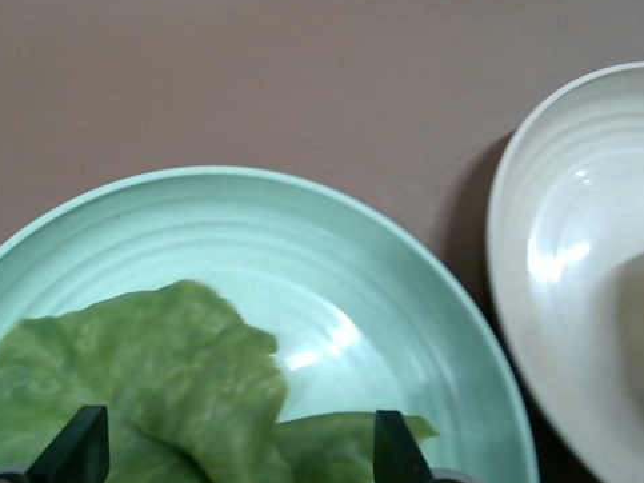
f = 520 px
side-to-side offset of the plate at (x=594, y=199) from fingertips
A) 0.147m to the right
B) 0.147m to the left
A) 0.147m to the right
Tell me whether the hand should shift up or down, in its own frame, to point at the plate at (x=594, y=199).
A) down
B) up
B) up
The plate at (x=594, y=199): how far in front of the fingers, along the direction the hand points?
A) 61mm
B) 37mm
A) 61mm
